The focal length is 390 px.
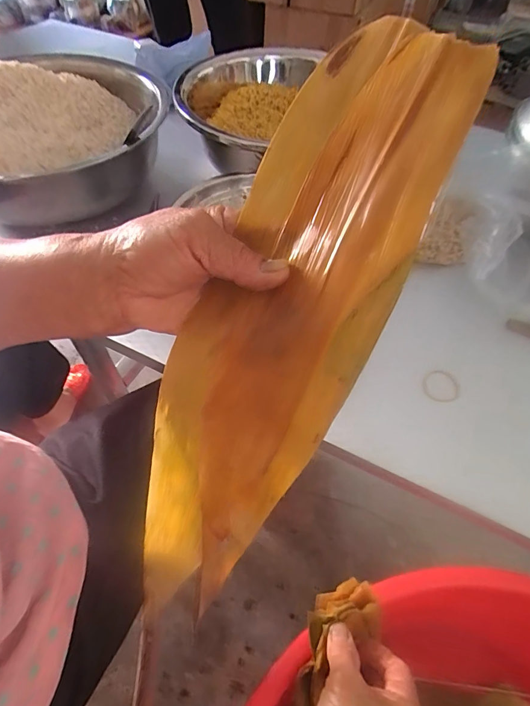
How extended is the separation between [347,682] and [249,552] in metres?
0.58

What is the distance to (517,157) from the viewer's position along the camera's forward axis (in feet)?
1.74

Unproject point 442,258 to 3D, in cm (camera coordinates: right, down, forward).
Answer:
(25.7, -13.6, 56.9)

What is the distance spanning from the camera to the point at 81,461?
37.7cm

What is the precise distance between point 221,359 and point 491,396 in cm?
44.5

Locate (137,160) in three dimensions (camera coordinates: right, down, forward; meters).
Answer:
(-0.193, -0.291, 0.598)

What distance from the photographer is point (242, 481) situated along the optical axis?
235 mm

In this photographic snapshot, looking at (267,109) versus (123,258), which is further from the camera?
(267,109)

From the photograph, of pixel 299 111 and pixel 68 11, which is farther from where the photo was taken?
pixel 68 11

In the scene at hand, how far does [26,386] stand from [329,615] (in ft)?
2.41

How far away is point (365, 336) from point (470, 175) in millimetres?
522

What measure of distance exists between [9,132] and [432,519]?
101.8 cm

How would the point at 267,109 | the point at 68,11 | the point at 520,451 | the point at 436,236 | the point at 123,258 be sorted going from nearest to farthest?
the point at 123,258 → the point at 520,451 → the point at 436,236 → the point at 267,109 → the point at 68,11

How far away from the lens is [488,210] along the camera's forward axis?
0.51 meters

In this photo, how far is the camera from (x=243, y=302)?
0.698 feet

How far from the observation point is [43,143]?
0.59 metres

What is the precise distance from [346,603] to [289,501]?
561 millimetres

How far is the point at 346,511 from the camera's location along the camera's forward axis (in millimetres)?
874

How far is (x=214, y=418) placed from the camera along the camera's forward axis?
22.8 centimetres

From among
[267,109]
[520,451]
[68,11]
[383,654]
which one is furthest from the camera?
[68,11]

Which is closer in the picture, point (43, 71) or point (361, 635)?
point (361, 635)

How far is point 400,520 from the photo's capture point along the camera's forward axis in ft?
2.77

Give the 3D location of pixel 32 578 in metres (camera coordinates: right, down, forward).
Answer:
(-0.166, 0.162, 0.275)
